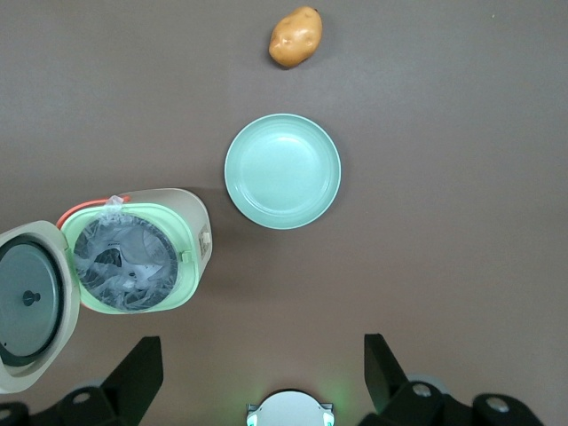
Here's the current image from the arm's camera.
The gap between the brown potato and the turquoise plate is 73 mm.
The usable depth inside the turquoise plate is 16 mm.
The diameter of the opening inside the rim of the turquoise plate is 185 mm.
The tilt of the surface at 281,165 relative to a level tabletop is 1 degree.
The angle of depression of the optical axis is 75 degrees.
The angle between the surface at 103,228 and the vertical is 83 degrees.
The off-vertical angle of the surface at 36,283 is 2 degrees.
